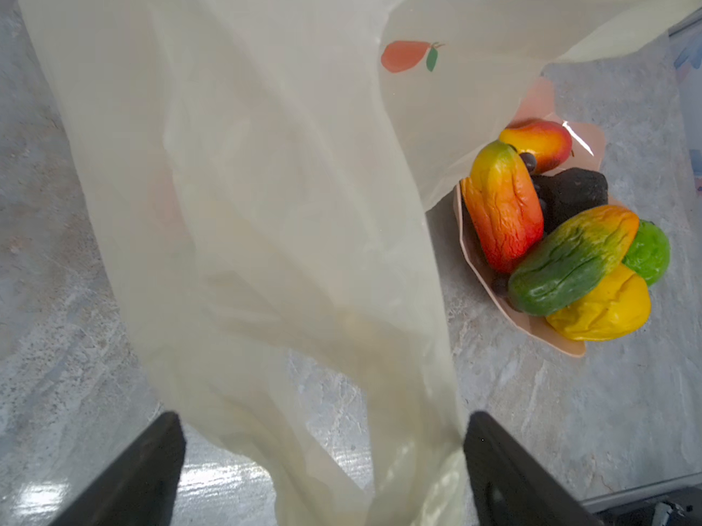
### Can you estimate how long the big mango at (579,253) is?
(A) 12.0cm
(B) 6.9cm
A

